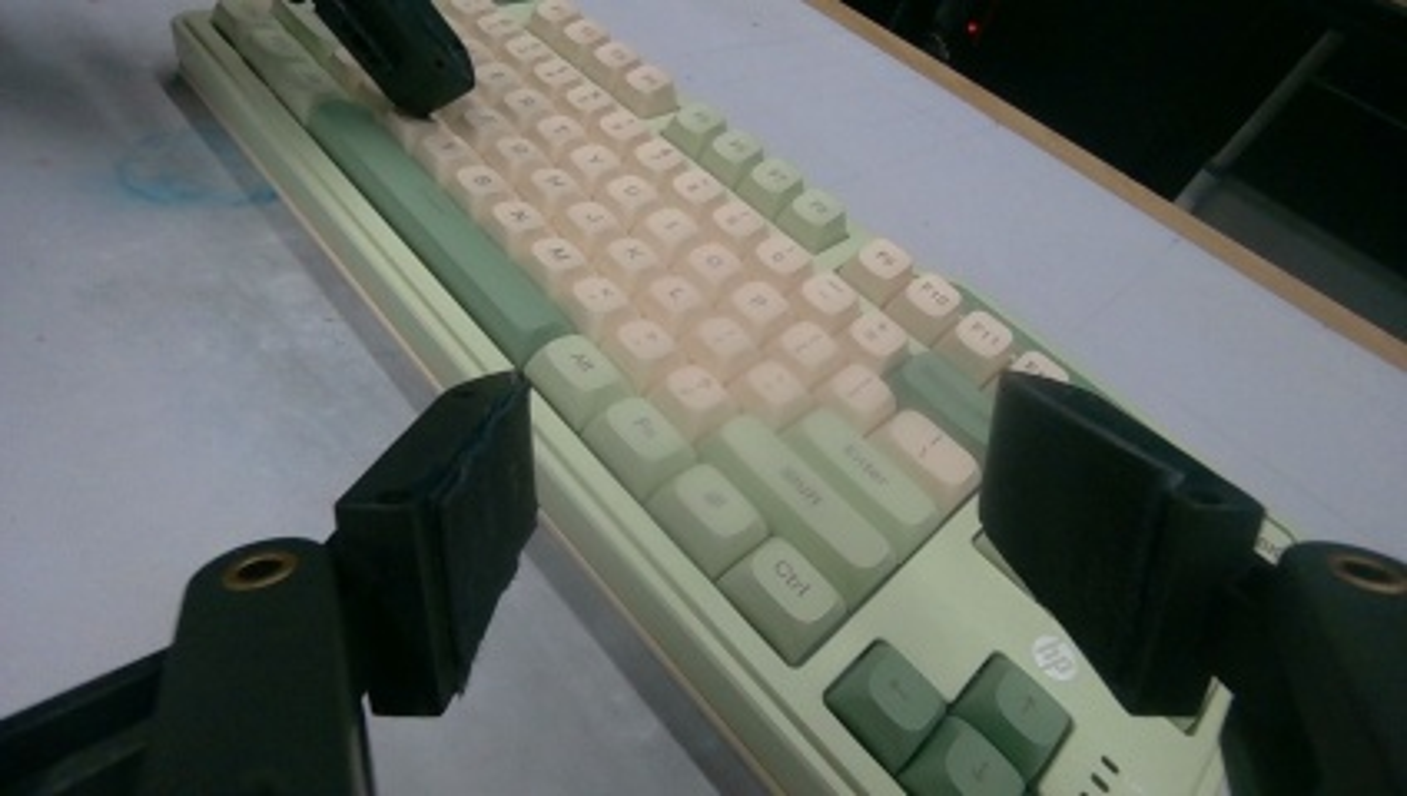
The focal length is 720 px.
Tap the Ctrl key located at (778,592) on its side nearest the green space bar located at (482,276). Does it scoot right or left as the camera sees it? Return JSON.
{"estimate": "right"}
Moving from the green space bar located at (482,276) to the Ctrl key located at (778,592), does the horizontal pixel coordinate increase? Return JSON.
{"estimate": "yes"}
